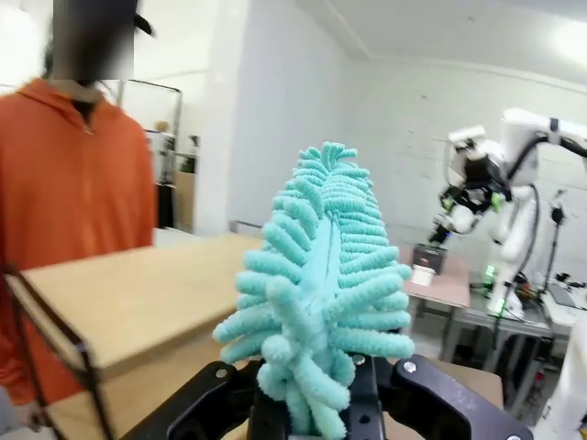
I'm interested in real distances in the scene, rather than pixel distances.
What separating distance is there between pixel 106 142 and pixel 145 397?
48.0cm

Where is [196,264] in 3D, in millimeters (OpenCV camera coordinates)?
(-117, 47, 386)

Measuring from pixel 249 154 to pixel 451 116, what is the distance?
2.149m

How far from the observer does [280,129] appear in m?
2.372

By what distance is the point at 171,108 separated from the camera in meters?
4.084

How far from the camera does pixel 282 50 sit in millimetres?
2201

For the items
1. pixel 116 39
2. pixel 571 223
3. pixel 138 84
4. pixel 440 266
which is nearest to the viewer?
pixel 116 39

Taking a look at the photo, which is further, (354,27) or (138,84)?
(138,84)

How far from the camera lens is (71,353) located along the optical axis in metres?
0.171

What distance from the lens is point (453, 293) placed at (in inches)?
64.67

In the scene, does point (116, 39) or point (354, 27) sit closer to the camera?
point (116, 39)

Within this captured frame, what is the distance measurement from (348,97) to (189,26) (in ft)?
7.343

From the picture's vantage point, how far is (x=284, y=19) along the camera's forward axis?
7.003 ft

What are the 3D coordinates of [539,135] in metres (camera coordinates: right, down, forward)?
(0.560, -0.206, 0.591)

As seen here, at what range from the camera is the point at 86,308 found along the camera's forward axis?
0.757ft

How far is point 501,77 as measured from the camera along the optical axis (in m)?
2.664

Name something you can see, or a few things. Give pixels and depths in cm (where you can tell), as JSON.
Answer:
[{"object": "duster", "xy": [321, 276]}, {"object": "top board", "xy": [138, 303], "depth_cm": 25.9}]

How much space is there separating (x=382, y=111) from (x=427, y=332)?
2.306 metres
